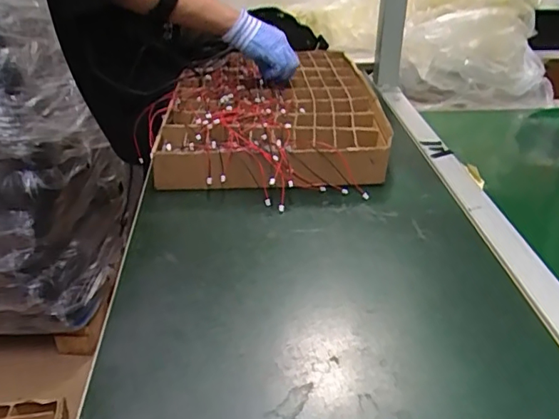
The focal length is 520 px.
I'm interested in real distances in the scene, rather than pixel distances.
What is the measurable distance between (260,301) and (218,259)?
80 mm

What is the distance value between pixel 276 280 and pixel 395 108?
0.513 meters

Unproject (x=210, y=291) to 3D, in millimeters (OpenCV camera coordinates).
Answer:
(-68, 81, 517)

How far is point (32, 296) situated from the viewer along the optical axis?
1269mm

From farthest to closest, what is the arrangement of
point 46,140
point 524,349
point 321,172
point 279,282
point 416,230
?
point 46,140 → point 321,172 → point 416,230 → point 279,282 → point 524,349

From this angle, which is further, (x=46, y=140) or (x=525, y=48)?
(x=46, y=140)

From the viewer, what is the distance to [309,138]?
67.5 centimetres

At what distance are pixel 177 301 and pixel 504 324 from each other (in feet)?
1.003

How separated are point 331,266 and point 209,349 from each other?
0.508ft

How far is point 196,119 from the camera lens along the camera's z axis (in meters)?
0.697

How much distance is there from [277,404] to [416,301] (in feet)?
0.573

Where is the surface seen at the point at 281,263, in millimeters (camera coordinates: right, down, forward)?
(2, 56, 548)

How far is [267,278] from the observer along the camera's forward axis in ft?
1.731

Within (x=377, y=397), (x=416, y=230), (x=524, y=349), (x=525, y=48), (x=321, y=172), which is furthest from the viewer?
(x=525, y=48)

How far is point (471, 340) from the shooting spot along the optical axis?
1.506 feet

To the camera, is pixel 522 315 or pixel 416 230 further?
pixel 416 230

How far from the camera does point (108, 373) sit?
42.8cm

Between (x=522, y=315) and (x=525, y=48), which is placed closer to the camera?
(x=522, y=315)

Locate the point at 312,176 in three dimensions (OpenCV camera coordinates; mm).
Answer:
(42, -42, 662)

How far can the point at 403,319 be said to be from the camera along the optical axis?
47.5cm

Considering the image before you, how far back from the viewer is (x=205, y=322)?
479mm

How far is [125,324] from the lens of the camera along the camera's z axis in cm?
47.8

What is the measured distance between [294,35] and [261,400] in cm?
83.8
